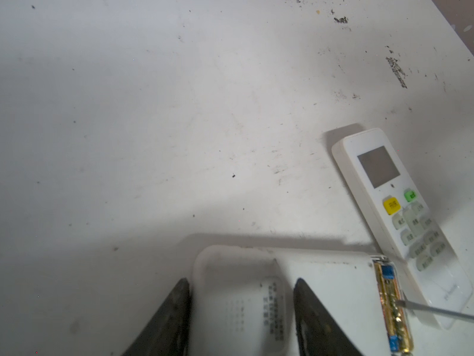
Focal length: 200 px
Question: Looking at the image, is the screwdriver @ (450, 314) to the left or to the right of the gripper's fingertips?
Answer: right

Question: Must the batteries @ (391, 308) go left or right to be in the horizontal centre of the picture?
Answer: left

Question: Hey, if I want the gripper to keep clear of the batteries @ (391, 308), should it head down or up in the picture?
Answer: up

